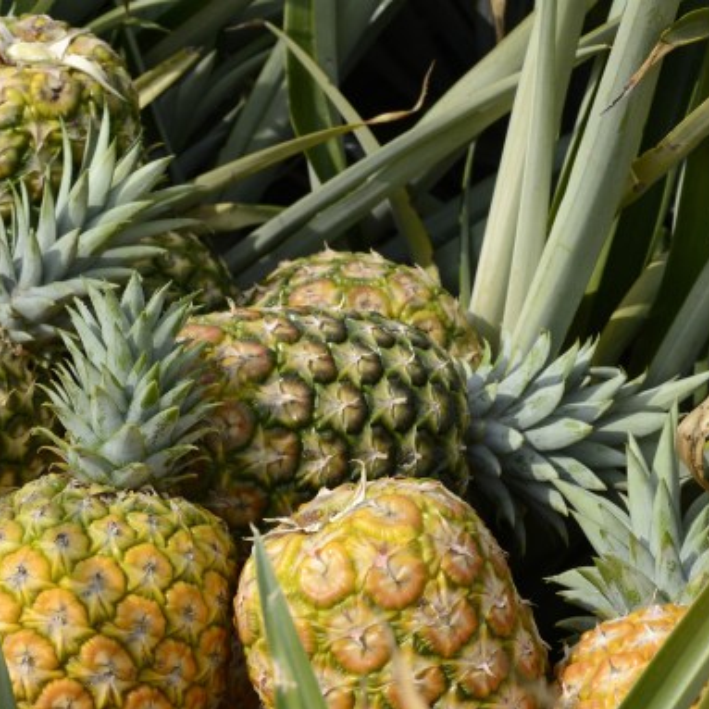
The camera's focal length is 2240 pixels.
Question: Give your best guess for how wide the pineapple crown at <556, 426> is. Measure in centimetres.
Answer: Approximately 9.2 centimetres

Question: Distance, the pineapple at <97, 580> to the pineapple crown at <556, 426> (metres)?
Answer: Approximately 0.265 metres

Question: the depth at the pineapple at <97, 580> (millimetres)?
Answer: Approximately 967 millimetres

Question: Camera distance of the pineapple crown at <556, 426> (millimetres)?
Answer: Approximately 1091 millimetres

